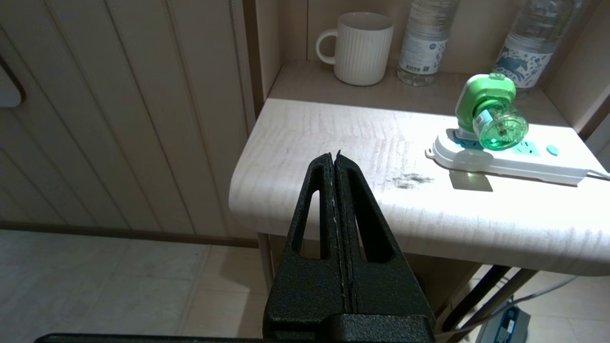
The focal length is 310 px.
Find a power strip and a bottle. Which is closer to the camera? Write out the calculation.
Power strip: at (541, 160), depth ≈ 35.0 cm
Bottle: at (426, 55), depth ≈ 48.9 cm
Compare the depths: 35.0 < 48.9
Closer: power strip
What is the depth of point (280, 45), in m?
0.58
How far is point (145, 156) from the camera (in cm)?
86.6
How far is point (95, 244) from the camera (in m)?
1.24
